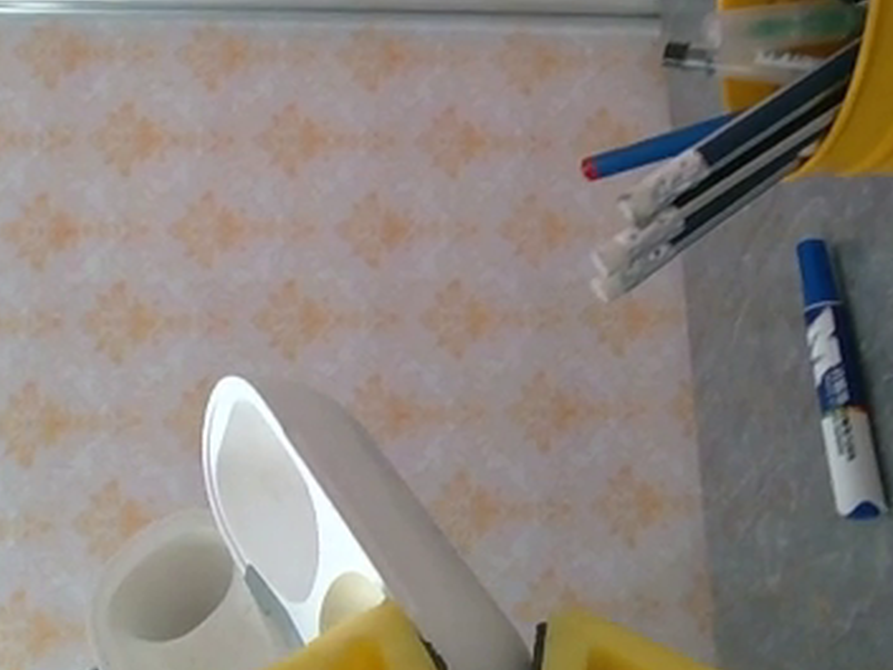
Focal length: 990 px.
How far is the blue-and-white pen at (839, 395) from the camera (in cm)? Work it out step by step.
True size ~ 12.9 cm
Edge pixels: (810, 238), (863, 517)
Size in the image = sqrt((863 - 810)**2 + (517 - 238)**2) = 284 px
Depth = focal length * true size / size in the image = 990 * 12.9 / 284 = 45.0 cm
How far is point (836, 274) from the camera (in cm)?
46.4
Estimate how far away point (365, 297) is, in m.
0.748
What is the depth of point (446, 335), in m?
0.748
